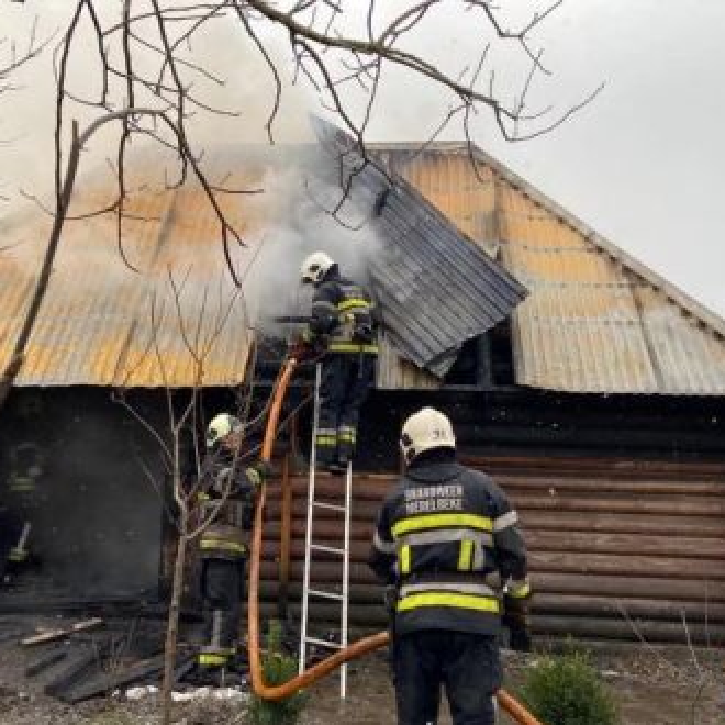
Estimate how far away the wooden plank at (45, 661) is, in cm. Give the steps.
Opposite edges: (24, 675), (67, 650)
Real size ≈ 40.1 cm
Apparent size = √((67 − 24)² + (675 − 650)²) = 50 px
Focal length ≈ 920 px
Depth = focal length × real size ÷ apparent size = 920 × 40.1 ÷ 50 = 737.8 cm
